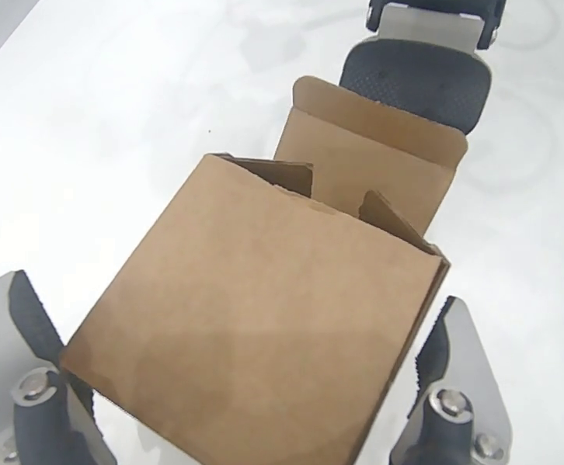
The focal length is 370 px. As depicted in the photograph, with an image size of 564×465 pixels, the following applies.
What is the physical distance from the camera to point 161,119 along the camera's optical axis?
241 millimetres

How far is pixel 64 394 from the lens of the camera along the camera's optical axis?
0.074 m

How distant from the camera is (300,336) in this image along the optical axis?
3.70 inches

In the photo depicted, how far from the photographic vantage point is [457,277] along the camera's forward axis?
0.190m

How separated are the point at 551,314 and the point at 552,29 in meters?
0.208

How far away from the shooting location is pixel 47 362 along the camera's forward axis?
0.272 feet

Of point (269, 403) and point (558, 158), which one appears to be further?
point (558, 158)

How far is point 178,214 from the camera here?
109mm

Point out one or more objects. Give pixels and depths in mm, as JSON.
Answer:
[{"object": "white bench", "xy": [9, 138], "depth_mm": 238}]

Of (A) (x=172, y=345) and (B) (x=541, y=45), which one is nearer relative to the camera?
(A) (x=172, y=345)

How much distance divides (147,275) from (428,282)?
3.06 inches

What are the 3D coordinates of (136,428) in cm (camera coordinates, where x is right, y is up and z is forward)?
(-6.6, -8.9, 15.4)

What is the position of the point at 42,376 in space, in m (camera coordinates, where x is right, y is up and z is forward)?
(-0.054, -0.032, 0.075)

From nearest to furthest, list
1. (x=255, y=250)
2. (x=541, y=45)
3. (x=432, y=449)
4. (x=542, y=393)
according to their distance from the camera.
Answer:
1. (x=432, y=449)
2. (x=255, y=250)
3. (x=542, y=393)
4. (x=541, y=45)

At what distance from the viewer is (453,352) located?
100mm

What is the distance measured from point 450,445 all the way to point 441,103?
0.433 ft

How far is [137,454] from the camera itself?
0.149 metres

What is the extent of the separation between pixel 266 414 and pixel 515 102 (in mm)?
247
